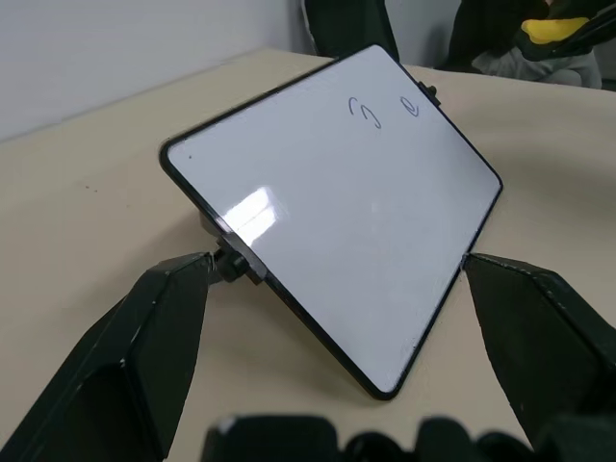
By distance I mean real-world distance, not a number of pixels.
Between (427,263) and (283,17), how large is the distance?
2.511 feet

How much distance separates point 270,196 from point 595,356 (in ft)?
0.616

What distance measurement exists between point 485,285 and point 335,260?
14.4 centimetres

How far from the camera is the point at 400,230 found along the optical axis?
27.4 centimetres

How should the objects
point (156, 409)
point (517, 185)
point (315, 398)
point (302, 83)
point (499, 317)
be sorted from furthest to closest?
point (517, 185) → point (302, 83) → point (315, 398) → point (499, 317) → point (156, 409)

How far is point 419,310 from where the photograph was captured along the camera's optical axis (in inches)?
9.82

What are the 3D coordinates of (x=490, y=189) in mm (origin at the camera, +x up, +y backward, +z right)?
(41, -358, 173)

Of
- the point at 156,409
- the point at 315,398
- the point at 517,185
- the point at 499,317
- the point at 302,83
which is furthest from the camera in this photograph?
the point at 517,185

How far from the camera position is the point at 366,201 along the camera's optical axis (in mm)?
269

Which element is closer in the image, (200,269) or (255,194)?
(200,269)

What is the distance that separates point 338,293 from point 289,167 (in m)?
0.086

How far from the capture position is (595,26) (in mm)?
306

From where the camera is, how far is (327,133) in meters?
0.276

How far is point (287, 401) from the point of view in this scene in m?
0.217

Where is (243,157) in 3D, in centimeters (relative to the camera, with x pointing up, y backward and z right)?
(4.6, -23.0, -3.9)

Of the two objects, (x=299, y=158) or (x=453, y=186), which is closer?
(x=299, y=158)

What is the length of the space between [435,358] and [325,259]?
9.3 cm

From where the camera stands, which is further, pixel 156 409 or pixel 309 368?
pixel 309 368

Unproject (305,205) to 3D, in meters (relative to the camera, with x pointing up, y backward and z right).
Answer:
(0.017, -0.241, -0.001)

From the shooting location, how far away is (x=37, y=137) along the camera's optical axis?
1.671 feet

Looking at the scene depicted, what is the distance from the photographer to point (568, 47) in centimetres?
32.0

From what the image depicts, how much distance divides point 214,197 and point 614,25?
0.347m

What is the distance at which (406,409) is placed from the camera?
0.211m
